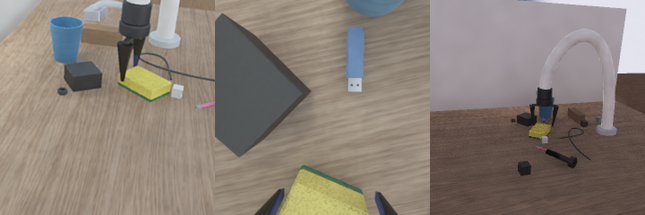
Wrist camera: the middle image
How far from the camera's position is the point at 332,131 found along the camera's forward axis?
0.450 feet

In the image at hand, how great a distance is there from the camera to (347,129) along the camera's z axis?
13.6cm

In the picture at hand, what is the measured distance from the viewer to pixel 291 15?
0.416 ft

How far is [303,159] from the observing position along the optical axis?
0.470ft

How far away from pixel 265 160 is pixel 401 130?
13.5 centimetres

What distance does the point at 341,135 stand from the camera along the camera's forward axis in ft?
0.450

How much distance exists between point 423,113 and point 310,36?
0.413 feet

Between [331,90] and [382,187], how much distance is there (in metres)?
0.110

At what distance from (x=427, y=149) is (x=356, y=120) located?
0.252 ft

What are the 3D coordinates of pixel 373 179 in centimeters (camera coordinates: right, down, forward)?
(5.2, 7.3, 14.0)

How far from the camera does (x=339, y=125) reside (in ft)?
0.446

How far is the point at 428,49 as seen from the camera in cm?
12.0

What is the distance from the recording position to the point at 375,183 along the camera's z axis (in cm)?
14.1

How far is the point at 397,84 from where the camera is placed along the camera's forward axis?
0.127 m

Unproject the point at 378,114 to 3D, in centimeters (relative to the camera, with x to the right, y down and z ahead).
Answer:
(5.3, 0.7, 13.2)

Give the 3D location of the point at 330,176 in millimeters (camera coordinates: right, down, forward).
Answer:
(8, 68, 141)
